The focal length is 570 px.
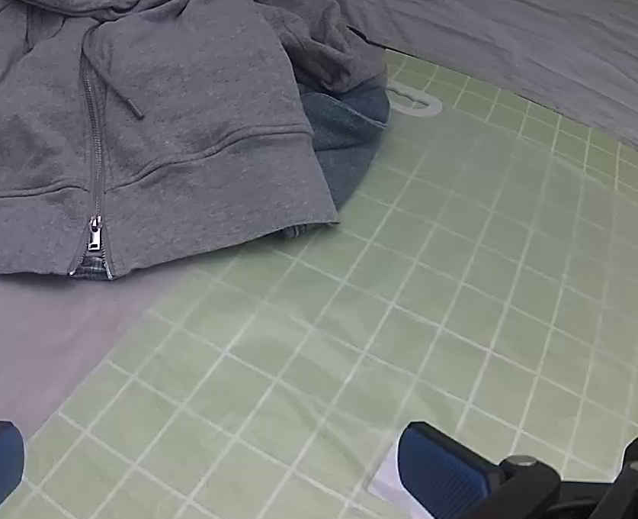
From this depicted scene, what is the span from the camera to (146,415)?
12.64 inches

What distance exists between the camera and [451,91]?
1.966ft

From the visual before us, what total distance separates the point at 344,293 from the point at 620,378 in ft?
0.704

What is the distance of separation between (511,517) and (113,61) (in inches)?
19.10

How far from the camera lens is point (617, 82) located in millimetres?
566

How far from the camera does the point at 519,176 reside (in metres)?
0.506

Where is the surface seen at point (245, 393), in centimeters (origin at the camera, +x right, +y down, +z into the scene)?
(-4.4, 8.2, 33.8)

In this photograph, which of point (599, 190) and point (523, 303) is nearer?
point (523, 303)

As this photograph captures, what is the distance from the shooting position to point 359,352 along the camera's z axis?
0.366 meters

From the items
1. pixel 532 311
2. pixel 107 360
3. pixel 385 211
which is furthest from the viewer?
pixel 385 211

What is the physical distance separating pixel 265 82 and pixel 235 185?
93 mm

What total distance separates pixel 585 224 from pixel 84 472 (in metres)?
0.443

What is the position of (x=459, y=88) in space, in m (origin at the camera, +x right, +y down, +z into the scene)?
(0.162, -0.189, 0.606)

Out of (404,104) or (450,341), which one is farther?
(404,104)

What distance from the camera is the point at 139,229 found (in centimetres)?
40.1

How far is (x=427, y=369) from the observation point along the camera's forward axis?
1.186 ft

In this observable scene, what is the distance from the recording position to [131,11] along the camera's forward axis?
1.672 ft

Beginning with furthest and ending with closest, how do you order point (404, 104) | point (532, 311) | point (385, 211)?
point (404, 104)
point (385, 211)
point (532, 311)

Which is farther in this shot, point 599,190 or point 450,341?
point 599,190

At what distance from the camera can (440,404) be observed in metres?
0.345

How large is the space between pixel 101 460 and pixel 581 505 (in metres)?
0.285

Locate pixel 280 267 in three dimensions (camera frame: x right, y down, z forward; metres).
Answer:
(-0.028, 0.006, 0.409)

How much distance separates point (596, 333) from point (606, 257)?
88 mm
